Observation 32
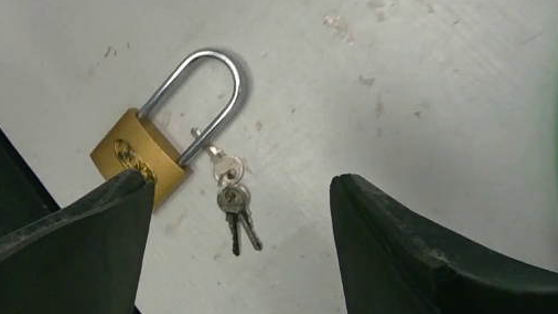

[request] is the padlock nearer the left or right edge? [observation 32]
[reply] left
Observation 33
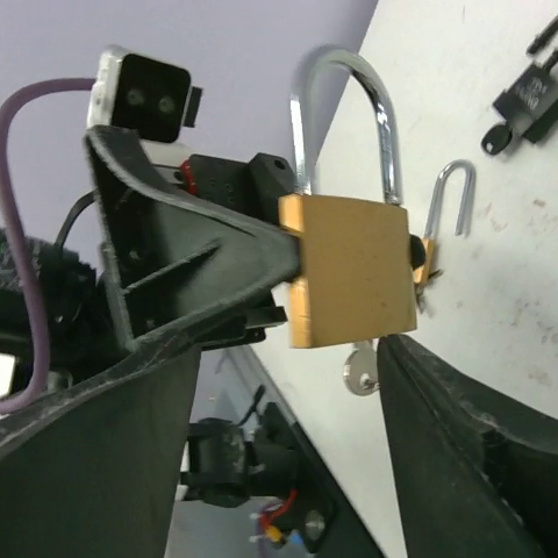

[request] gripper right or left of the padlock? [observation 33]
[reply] left
